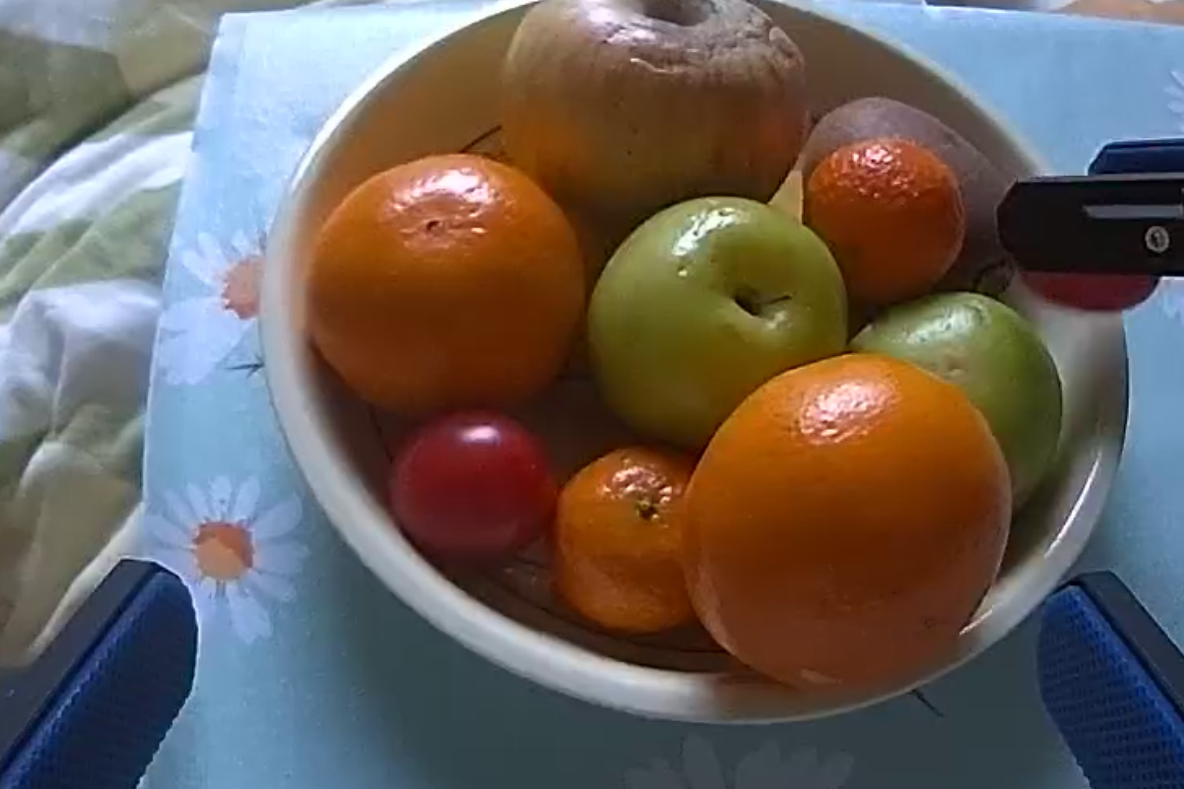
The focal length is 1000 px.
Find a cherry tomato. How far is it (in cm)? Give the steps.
Pixel: (469, 492)
Opposite edges: (389, 487), (557, 487)
Size in the image = 557 - 389 = 168 px
Physical size ≈ 3.2 cm
Distance = focal length * physical size / size in the image = 1000 * 3.2 / 168 = 19.0 cm
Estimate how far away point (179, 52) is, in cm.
54.6
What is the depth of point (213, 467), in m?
0.21
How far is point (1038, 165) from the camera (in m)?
0.25
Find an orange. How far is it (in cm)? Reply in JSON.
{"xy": [849, 498], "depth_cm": 14.4}
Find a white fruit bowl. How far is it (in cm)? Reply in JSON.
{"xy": [443, 95], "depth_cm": 25.5}
